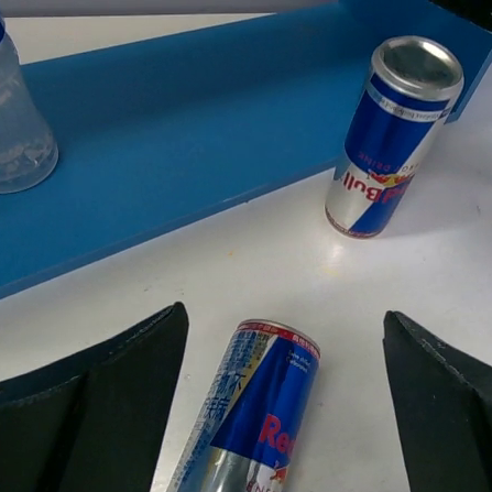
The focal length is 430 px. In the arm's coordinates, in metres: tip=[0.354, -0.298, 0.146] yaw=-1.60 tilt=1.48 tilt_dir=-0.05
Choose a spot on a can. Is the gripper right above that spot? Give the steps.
Can: pixel (414, 85)
Going straight down, the gripper lands at: (259, 388)
Gap right in the image: about 0.058 m
Gap up in the image: about 0.129 m
Image right, in the arm's axes = (cos(yaw), sin(yaw)) = (cos(-1.60), sin(-1.60)) = (-0.029, -1.000)
Image up, in the arm's axes = (-sin(yaw), cos(yaw)) = (1.000, -0.029)
Move = gap right * image right + gap up * image up = 0.058 * (-0.029, -1.000) + 0.129 * (1.000, -0.029) = (0.127, -0.062) m
Goal = tip + move = (0.354, -0.298) + (0.127, -0.062) = (0.481, -0.360) m
Distance to move = sqrt(0.127^2 + (-0.062)^2) = 0.141 m
Lined up (within 0.02 m)? 0.141 >= 0.02, so no
